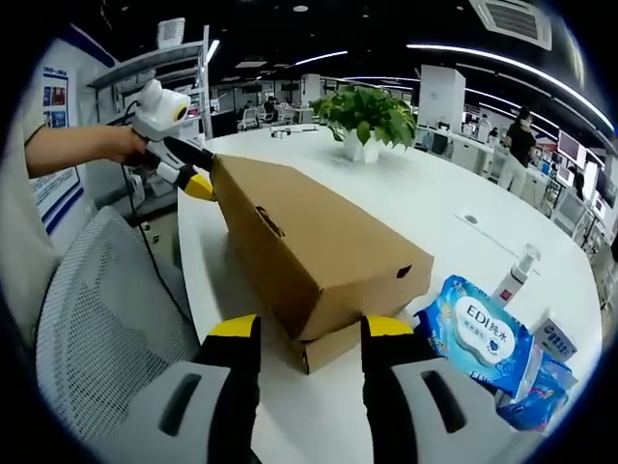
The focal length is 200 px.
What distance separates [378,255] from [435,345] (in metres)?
0.13

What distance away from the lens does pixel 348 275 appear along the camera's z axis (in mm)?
100

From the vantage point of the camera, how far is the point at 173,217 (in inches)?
74.03

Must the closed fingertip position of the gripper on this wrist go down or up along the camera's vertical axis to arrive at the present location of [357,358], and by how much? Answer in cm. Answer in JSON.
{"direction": "down", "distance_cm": 8.3}

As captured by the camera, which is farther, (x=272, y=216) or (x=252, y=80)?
(x=252, y=80)

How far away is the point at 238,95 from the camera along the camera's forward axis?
5.36m

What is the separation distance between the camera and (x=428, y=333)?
165 millimetres

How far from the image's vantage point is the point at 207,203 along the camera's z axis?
46.5cm

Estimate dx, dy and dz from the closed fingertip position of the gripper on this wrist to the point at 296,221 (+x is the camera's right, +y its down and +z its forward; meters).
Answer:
(-0.020, -0.060, 0.012)

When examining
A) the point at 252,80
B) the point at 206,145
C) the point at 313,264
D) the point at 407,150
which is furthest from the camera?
the point at 252,80

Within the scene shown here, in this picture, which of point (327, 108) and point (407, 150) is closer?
point (327, 108)

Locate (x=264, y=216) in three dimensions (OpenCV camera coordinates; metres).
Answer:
(-0.032, -0.009, 0.138)

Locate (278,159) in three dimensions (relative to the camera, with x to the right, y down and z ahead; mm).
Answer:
(-119, -259, 735)

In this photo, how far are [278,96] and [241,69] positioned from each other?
164.4 cm

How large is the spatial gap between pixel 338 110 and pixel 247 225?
60.5 centimetres

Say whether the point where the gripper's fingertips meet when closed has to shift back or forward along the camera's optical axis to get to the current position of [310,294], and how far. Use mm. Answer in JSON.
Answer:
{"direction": "back", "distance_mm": 37}

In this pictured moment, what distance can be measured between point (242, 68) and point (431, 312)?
7.33 meters

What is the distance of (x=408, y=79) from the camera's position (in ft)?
14.24

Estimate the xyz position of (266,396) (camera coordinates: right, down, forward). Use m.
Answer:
(-0.043, 0.165, 0.145)

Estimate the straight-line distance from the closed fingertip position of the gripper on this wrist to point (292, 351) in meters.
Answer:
0.10

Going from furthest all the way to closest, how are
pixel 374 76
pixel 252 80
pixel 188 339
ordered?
pixel 252 80 → pixel 374 76 → pixel 188 339

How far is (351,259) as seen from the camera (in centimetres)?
11.4

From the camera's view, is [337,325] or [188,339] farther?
[188,339]

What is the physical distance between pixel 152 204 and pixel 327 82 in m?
6.51

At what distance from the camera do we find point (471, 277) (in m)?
0.25

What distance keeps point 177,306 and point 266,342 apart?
0.471ft

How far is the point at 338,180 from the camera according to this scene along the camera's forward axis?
1.838 ft
